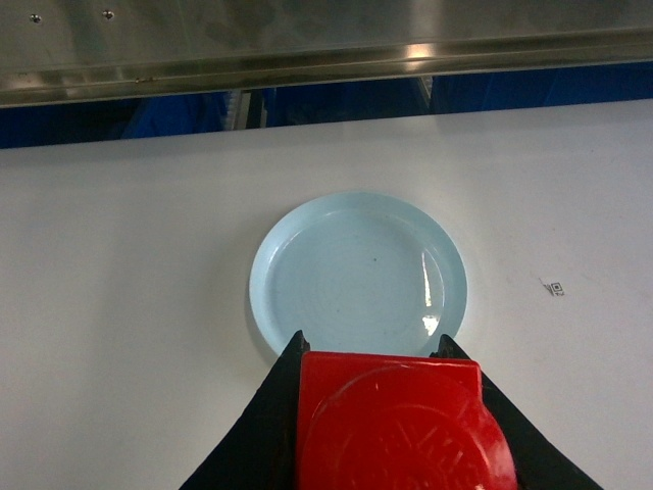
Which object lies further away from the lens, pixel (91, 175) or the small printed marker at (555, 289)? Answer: pixel (91, 175)
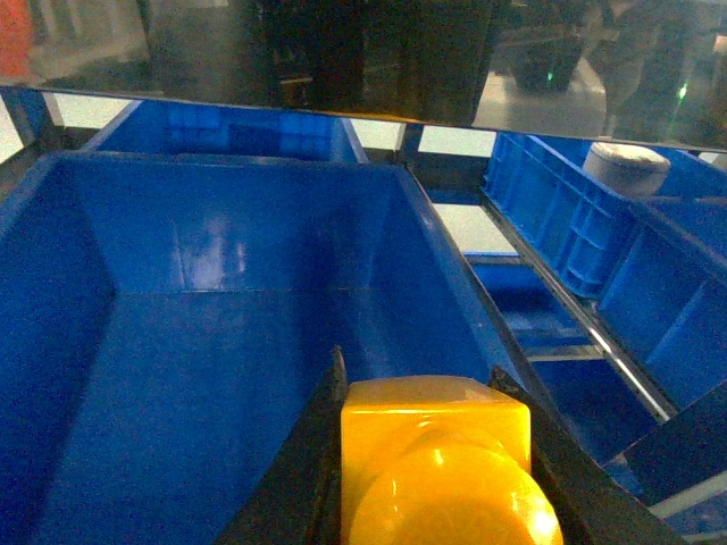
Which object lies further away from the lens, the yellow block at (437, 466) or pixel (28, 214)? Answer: pixel (28, 214)
